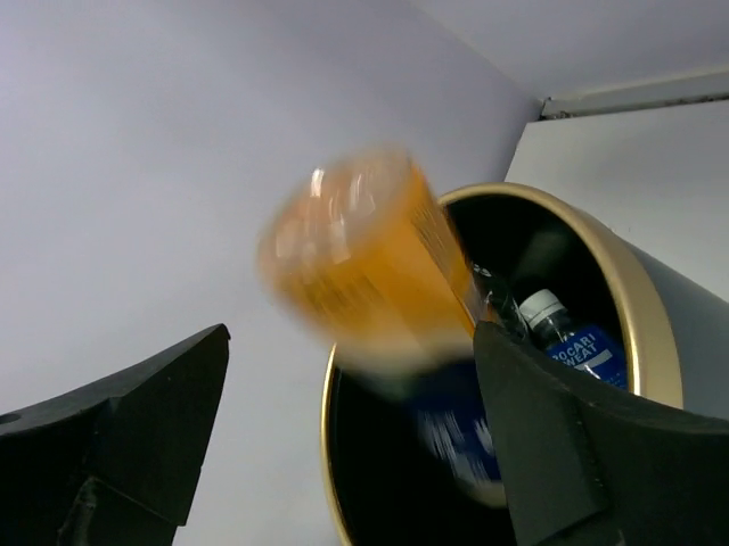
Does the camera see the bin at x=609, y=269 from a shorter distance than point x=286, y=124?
Yes.
